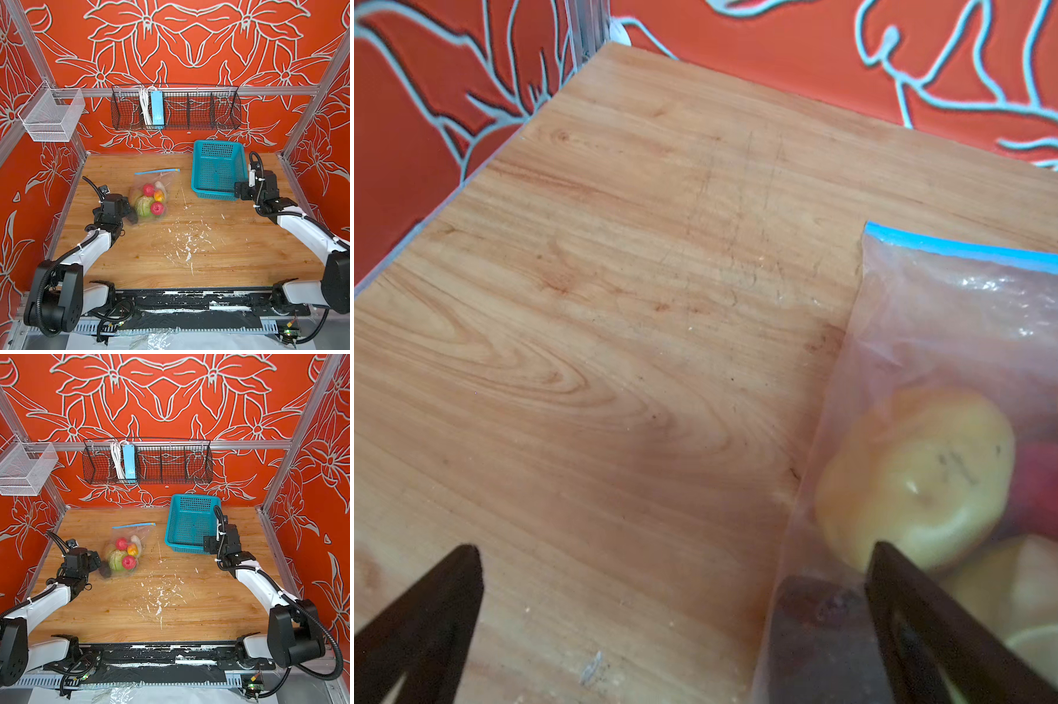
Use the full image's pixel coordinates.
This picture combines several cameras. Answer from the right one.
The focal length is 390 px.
The yellow-green fruit at (x=916, y=483), relative to the gripper: left side or right side?
right
I need the approach-axis distance from the fingertips to the yellow-green fruit at (x=916, y=483). In centimeters, please. A rough figure will do.
approximately 5 centimeters
